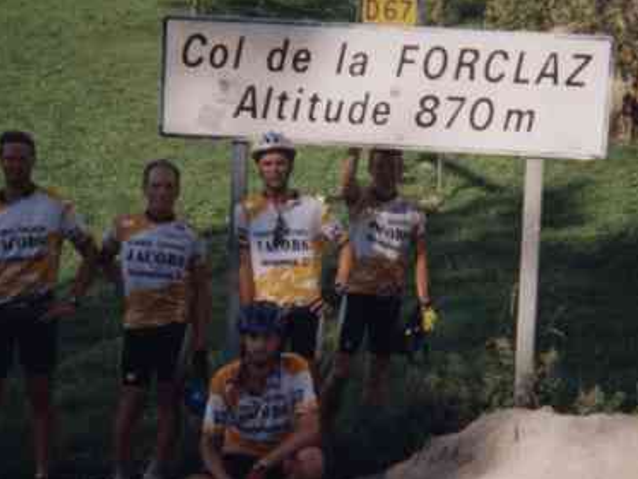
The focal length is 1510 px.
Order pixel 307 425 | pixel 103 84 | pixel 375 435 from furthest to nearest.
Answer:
1. pixel 103 84
2. pixel 375 435
3. pixel 307 425

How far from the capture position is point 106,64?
29.8m

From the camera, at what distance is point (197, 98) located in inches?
298

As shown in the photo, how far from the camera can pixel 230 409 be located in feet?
21.1

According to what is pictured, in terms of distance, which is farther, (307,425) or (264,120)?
(264,120)

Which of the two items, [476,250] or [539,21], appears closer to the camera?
[476,250]

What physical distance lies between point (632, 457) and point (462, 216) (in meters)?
12.3

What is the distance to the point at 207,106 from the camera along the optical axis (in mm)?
7566

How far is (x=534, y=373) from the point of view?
7835 mm

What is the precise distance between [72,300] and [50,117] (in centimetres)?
1803

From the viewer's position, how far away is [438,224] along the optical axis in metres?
17.7

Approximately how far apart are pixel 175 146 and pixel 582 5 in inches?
254

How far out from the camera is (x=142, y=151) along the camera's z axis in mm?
22421

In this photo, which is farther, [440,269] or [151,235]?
[440,269]

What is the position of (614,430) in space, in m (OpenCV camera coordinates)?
(1.22, 0.79, 6.19)

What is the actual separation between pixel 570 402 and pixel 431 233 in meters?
9.27

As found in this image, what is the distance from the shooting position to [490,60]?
7478 mm

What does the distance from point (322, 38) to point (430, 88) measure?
1.93 ft

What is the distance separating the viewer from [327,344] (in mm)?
9948

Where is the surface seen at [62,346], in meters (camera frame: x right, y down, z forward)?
(-2.05, 0.86, 12.18)

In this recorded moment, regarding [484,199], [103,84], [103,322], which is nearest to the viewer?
[103,322]

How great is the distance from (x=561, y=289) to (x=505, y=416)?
814 centimetres

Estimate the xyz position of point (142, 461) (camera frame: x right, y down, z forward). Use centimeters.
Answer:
(-92, 115, 790)
